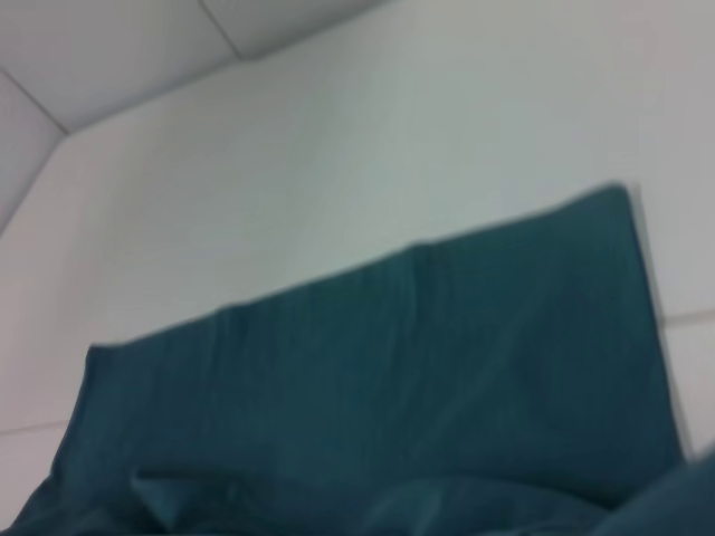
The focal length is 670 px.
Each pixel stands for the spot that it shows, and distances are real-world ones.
Input: How far is it from the spot at pixel (89, 83) over to the spot at pixel (473, 103)?
Output: 78.0 centimeters
Input: How far is it from the spot at pixel (619, 317) over to the spot at pixel (129, 134)?
Output: 91.2 centimeters
Input: How far is it from the spot at pixel (301, 490) over to the spot at pixel (125, 171)?
Output: 69.8 centimeters
Input: Which one's further back, the spot at pixel (301, 490) or the spot at pixel (473, 103)?
Output: the spot at pixel (473, 103)
Input: In terms of distance to the camera, which is greater: the spot at pixel (260, 271) or the spot at pixel (129, 134)?
Output: the spot at pixel (129, 134)
Input: What's the depth to the spot at pixel (125, 171)?
Output: 102.1 centimeters
